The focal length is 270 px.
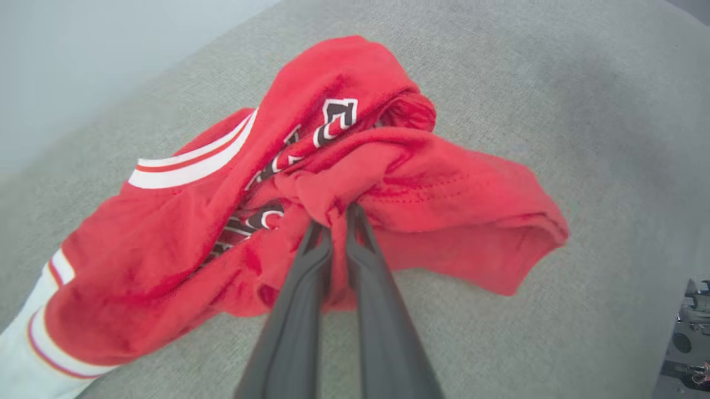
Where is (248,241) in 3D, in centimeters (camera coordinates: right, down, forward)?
(-6.0, 2.8, 15.5)

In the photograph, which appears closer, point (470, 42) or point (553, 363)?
point (553, 363)

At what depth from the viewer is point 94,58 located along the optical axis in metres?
0.35

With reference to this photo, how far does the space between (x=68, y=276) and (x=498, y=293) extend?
0.849 feet

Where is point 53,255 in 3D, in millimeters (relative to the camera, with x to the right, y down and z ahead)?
(-214, 45, 181)

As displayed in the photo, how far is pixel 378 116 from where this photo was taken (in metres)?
0.14

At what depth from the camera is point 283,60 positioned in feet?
0.86

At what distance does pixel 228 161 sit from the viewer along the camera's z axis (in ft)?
0.56

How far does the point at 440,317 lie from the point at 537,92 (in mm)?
210

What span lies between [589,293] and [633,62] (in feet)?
0.83

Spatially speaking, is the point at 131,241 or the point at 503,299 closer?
the point at 131,241

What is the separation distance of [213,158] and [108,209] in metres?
0.08

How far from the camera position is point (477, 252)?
5.81 inches

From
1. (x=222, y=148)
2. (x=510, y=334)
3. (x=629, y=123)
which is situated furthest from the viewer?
(x=629, y=123)

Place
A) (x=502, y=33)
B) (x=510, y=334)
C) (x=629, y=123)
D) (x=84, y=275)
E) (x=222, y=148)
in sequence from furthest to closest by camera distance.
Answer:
(x=502, y=33) → (x=629, y=123) → (x=222, y=148) → (x=510, y=334) → (x=84, y=275)

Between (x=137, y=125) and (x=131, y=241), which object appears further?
(x=137, y=125)

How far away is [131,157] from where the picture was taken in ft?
0.72

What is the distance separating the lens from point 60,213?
0.20 metres

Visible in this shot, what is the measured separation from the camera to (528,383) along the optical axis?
0.489ft

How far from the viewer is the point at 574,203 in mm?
193

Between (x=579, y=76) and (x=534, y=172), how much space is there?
0.429 ft

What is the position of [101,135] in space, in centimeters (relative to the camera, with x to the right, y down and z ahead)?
(-23.2, -5.2, 24.1)

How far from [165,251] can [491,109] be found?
0.829 feet
